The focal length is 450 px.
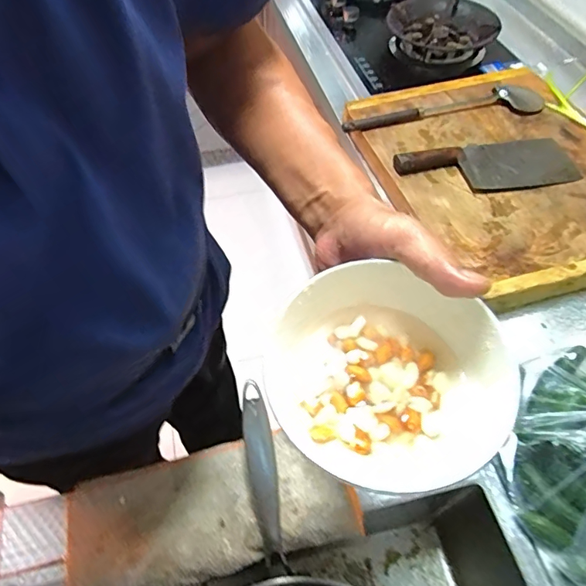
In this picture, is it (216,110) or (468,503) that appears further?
(468,503)

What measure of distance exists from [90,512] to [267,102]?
46.2cm

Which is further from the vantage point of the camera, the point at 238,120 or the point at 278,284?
the point at 278,284

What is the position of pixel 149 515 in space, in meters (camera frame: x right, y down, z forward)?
(-0.160, 0.246, 0.491)

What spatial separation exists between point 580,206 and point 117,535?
795 mm

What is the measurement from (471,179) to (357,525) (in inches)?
21.68

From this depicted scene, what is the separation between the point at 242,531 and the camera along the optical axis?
481 millimetres

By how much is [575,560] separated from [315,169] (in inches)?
18.21

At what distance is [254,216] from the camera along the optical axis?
73.43 inches

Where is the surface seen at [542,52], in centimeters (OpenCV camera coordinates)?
(60.4, -58.8, 113.3)

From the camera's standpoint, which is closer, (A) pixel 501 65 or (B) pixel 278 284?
(A) pixel 501 65

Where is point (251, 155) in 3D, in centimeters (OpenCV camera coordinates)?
(-3.7, -11.8, 38.6)

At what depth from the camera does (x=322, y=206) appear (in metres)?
0.348

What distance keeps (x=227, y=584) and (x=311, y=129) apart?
60.0cm

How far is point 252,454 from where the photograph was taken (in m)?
0.475

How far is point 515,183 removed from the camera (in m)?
0.745

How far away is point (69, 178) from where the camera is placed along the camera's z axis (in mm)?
227

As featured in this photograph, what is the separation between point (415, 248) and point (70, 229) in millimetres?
200

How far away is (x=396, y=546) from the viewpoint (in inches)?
25.60

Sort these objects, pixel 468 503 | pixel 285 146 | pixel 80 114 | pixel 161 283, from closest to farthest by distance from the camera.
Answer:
pixel 80 114 < pixel 161 283 < pixel 285 146 < pixel 468 503

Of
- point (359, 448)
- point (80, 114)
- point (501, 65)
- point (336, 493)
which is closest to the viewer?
point (80, 114)

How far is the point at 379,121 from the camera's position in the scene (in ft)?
2.816

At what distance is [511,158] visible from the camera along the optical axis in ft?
2.565
